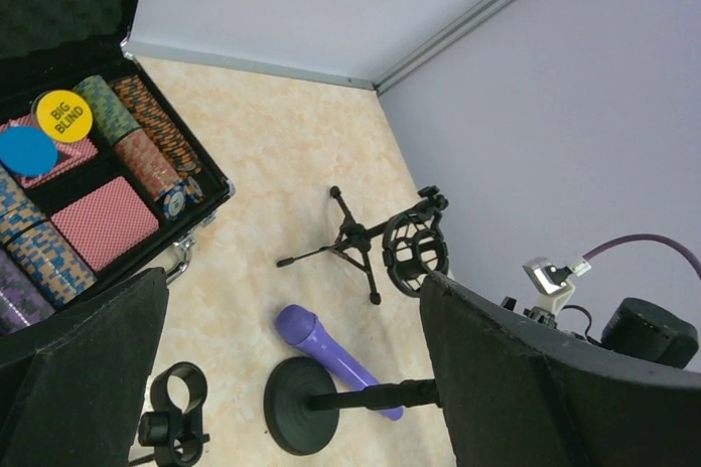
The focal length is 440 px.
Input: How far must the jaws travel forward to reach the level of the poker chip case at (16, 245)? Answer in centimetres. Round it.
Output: 13 cm.
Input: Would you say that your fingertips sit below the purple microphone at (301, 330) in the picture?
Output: Nope.
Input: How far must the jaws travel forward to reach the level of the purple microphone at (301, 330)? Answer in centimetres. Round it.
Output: 16 cm.
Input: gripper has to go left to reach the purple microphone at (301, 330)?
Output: nope
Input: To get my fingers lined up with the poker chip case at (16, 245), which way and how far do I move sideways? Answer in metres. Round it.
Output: Estimate: 0.22 m left.
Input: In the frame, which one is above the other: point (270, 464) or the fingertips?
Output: In the frame, the fingertips are above point (270, 464).
